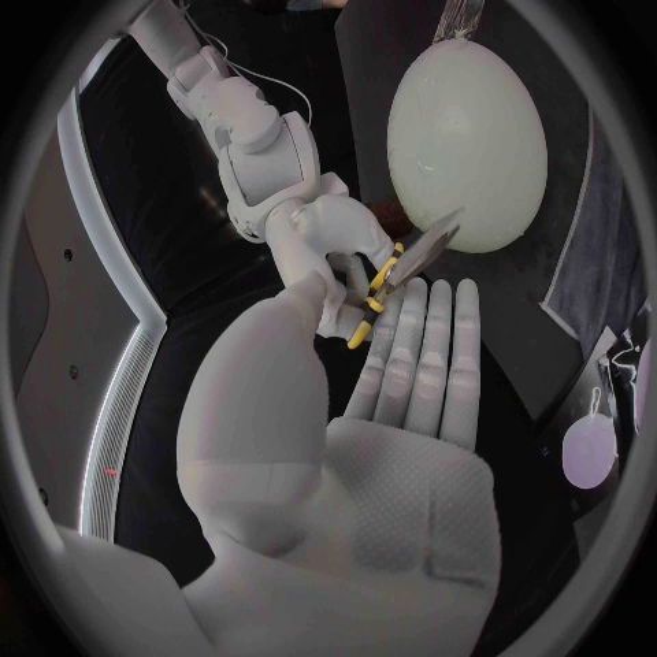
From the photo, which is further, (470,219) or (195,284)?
(195,284)

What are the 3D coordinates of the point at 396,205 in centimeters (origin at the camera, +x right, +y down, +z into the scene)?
(14.7, -22.0, 36.3)

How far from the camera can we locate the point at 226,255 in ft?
3.768

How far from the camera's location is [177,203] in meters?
0.844

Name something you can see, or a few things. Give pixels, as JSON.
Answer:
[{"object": "scissors", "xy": [388, 281]}, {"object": "balloon", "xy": [467, 141]}]

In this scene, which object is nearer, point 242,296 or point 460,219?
point 460,219

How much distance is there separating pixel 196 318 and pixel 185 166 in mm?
821

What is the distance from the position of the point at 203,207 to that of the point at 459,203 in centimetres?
134.8

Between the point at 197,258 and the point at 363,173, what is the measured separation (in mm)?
1182

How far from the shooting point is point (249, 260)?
123.0 cm

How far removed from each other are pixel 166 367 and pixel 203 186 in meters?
0.950

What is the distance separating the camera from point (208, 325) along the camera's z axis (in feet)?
3.419

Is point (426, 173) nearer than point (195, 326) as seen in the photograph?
Yes

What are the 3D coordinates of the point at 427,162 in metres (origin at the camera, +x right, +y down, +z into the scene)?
(0.074, -0.102, 0.108)

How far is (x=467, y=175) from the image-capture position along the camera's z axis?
0.093 m

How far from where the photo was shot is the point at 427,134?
0.096 meters

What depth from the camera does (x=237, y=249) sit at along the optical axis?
1158mm

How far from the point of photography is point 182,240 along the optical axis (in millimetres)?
977
